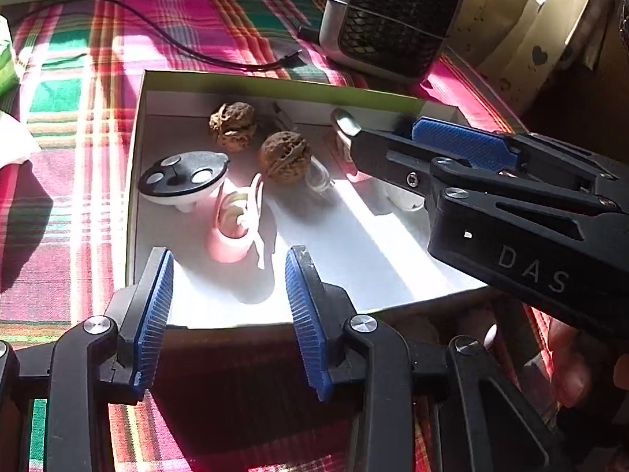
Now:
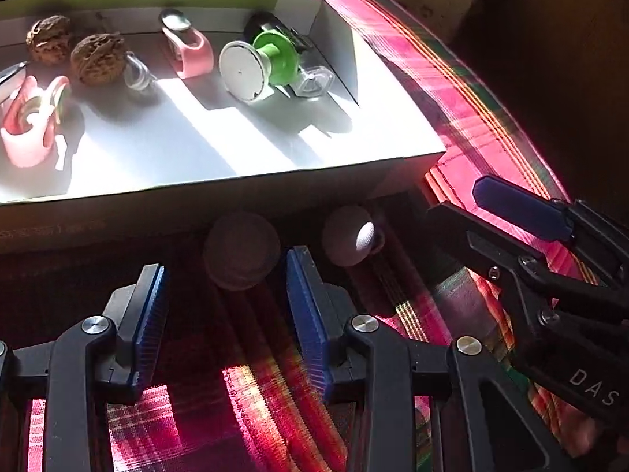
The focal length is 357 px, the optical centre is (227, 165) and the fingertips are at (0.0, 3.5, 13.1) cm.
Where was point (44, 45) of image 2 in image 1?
[233, 135]
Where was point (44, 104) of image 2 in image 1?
[250, 205]
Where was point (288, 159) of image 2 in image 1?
[444, 277]
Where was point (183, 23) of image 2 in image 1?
[355, 128]
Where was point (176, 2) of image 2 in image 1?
[343, 101]
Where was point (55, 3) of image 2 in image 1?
[232, 85]
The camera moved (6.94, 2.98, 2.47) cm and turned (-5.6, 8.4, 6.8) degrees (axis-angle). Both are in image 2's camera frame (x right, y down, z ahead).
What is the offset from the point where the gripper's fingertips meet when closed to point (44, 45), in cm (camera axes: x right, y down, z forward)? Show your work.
Same point in image 1: (233, 135)
Lens distortion: too large to triangulate
Depth by eye ~ 16.3 cm
Right of the camera ~ -9.7 cm
Down from the camera ~ -6.3 cm
Offset = (right, down, depth) - fingertips = (-9.7, -6.3, 16.3) - (0.0, 3.5, 13.1) = (-9.7, -9.8, 3.2) cm
Is that point where the fingertips would close? no
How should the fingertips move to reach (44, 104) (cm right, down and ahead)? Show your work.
Same point in image 1: (250, 205)
Lens distortion: too large to triangulate
Depth by eye ~ 14.2 cm
Right of the camera ~ -8.2 cm
Down from the camera ~ -2.7 cm
Offset = (right, down, depth) - fingertips = (-8.2, -2.7, 14.2) - (0.0, 3.5, 13.1) = (-8.2, -6.2, 1.1) cm
Is that point where the fingertips would close? no
